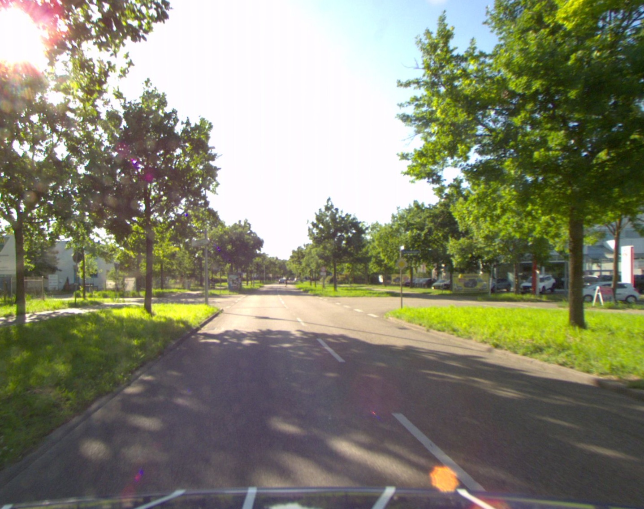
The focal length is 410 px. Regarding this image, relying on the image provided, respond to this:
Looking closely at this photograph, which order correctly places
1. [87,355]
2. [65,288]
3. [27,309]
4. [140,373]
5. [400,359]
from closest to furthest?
[140,373]
[87,355]
[400,359]
[27,309]
[65,288]

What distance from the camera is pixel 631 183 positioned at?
8853 millimetres

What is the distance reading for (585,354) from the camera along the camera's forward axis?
27.8ft

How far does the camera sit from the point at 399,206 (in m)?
56.9

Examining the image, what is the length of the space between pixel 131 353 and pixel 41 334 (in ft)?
14.7

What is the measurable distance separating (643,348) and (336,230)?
122 feet

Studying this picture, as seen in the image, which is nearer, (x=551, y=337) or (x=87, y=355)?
(x=87, y=355)

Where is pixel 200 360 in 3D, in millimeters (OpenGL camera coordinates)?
(-2631, -2254, -8254)

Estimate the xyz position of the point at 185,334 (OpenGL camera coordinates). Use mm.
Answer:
(-4058, -2347, -11315)

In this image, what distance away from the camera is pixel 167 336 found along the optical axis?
10.5m

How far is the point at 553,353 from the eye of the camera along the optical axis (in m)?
9.06

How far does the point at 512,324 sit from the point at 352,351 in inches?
238

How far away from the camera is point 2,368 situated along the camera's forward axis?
20.6 feet

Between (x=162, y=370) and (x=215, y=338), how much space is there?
13.5ft

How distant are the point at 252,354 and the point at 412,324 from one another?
7.18 m

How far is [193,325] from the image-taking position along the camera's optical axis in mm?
13239

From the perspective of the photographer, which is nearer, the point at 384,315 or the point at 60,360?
the point at 60,360

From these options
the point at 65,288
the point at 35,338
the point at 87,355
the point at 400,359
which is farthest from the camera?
the point at 65,288

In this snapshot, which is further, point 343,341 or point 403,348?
point 343,341

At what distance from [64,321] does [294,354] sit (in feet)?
30.3

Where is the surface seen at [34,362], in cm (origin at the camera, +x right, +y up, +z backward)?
(-534, -199, -664)

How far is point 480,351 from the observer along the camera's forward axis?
9.88 meters

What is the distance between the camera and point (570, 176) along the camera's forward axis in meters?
9.42
